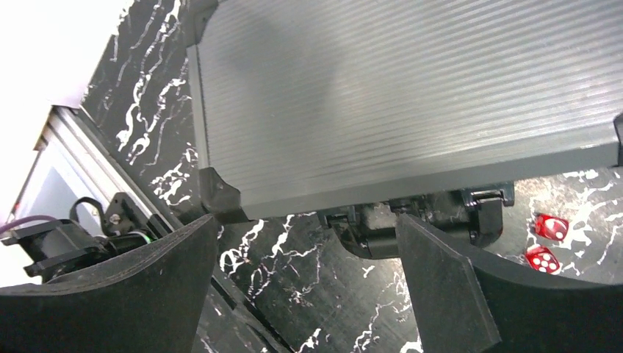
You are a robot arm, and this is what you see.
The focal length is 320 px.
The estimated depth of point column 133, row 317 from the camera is 0.08 metres.
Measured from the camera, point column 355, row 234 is 0.30 metres away.
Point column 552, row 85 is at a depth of 0.17 metres.
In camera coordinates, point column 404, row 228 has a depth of 0.14 metres.
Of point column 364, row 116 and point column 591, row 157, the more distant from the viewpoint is point column 364, row 116.
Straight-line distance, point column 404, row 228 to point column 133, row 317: 0.10 metres.
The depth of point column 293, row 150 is 0.24 metres.
